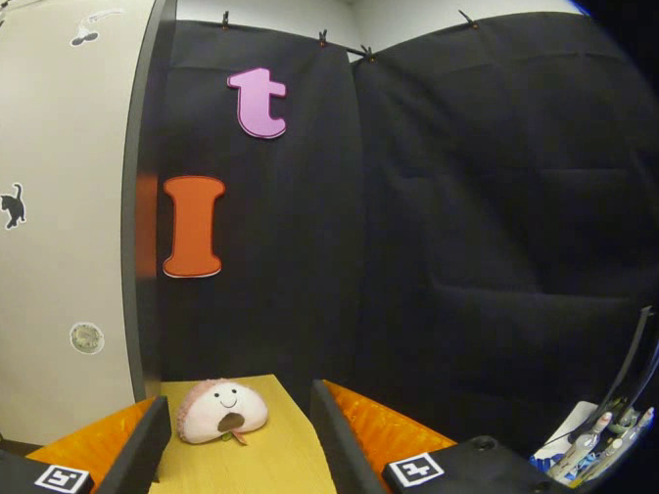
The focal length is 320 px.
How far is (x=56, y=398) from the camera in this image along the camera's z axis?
0.799 feet

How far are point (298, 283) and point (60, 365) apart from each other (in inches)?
29.08

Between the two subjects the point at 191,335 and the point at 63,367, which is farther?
the point at 191,335

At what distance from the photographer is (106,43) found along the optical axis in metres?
0.253

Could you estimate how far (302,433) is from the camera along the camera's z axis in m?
0.661

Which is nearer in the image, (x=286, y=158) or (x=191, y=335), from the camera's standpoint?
(x=191, y=335)

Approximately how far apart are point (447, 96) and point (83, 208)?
39.89 inches

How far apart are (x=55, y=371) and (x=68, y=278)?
0.481 feet

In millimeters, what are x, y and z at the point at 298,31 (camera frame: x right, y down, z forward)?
(-35, -979, 987)

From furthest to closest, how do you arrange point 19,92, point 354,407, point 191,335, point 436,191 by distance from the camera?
point 436,191
point 191,335
point 19,92
point 354,407

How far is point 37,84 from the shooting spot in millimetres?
208

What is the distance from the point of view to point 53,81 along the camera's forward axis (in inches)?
8.70

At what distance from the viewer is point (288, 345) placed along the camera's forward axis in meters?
0.956

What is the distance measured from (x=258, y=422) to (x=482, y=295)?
0.704 meters

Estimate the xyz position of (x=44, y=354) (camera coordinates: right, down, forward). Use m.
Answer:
(-0.331, 0.152, 0.238)

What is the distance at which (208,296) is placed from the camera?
81.4cm

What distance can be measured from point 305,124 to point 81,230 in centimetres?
83.8

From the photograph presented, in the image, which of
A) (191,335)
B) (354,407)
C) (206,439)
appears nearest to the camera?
(354,407)

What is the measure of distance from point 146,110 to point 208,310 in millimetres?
661

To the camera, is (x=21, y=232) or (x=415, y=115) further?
(x=415, y=115)

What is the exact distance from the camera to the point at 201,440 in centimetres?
53.8

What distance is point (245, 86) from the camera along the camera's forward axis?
84.9cm

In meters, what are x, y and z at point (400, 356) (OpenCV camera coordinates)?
(0.262, 0.403, 0.985)
